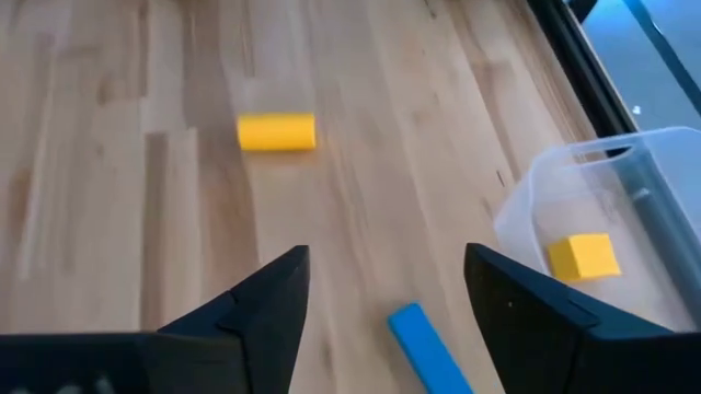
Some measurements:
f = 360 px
- vertical gripper jog to the short blue bar seen at x=427, y=348 in wrist frame: 127 mm down.
- lens-to-short blue bar seen at x=427, y=348 distance: 244 mm.
- L/R of the short blue bar seen at x=427, y=348 w.r.t. gripper: Right.
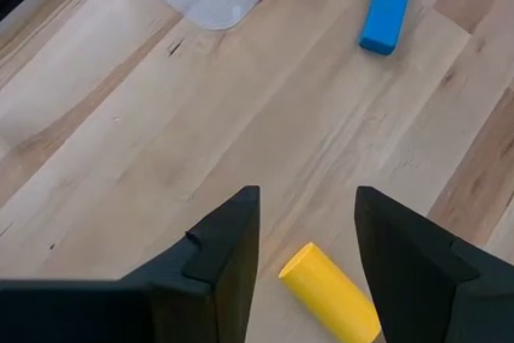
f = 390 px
- vertical gripper jog to the yellow cylinder block seen at x=332, y=297 in wrist frame: 106 mm down.
- lens-to-yellow cylinder block seen at x=332, y=297 distance: 222 mm.
- L/R of the yellow cylinder block seen at x=332, y=297 w.r.t. gripper: Right.
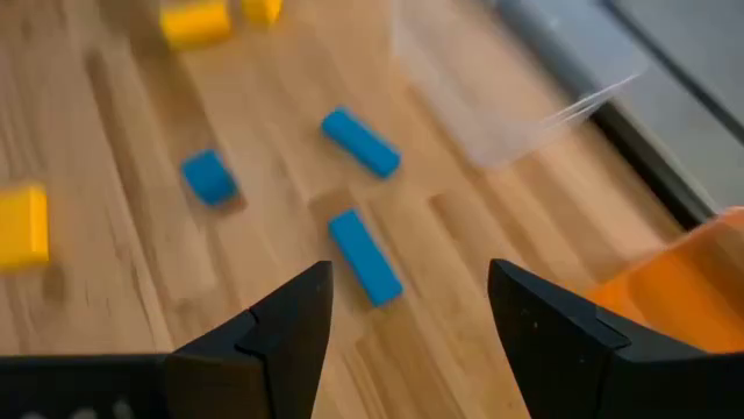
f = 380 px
- lens-to-blue cube seen at x=210, y=178 distance: 294 mm.
- L/R of the blue bar seen at x=366, y=256 w.r.t. gripper: Left.
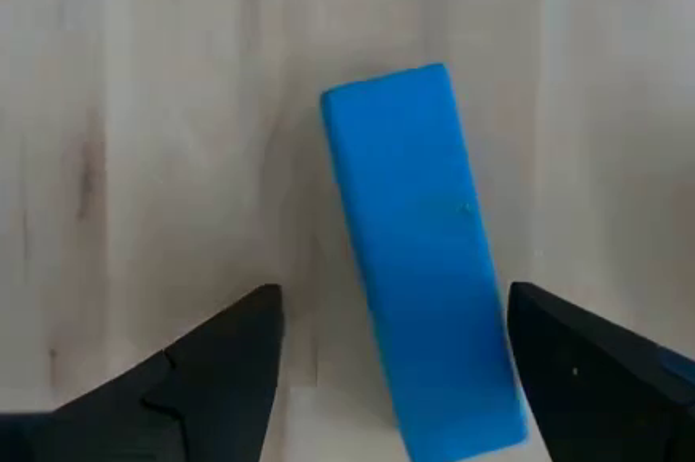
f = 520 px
- lens-to-blue bar seen at x=424, y=262 distance: 99 mm.
